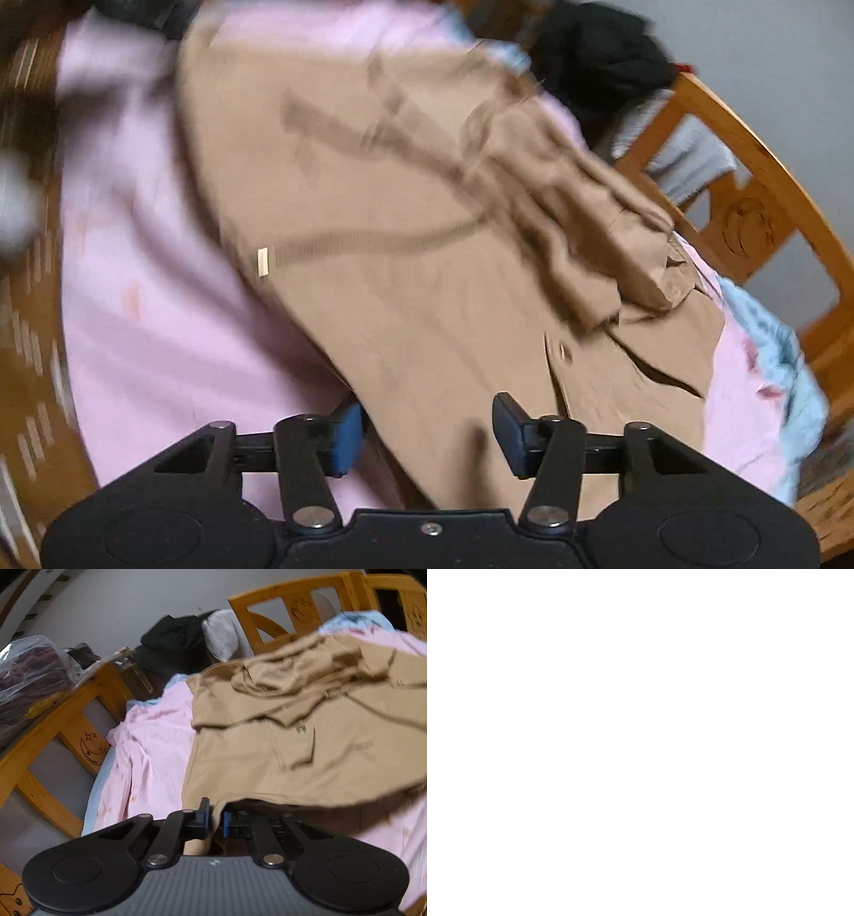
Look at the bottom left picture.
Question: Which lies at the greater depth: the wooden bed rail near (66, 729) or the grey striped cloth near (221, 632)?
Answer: grey striped cloth

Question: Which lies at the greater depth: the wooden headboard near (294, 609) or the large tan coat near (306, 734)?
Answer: wooden headboard

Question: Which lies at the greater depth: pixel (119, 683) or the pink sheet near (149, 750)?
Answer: pixel (119, 683)

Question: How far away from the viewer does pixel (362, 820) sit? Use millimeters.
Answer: 133

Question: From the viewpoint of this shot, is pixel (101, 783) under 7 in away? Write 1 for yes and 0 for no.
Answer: 0

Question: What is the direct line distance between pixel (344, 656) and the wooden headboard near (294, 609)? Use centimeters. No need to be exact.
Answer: 40

